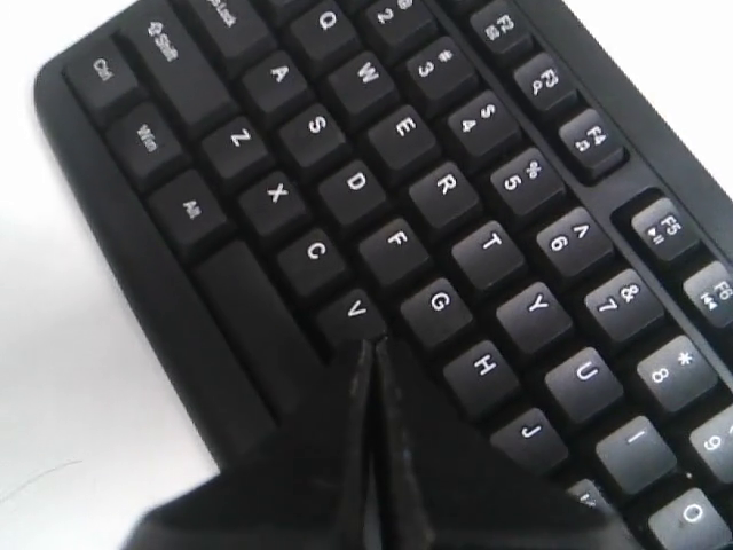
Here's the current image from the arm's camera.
The keyboard near [304, 177] closer than 0.1 meters to the fingertips? -> Yes.
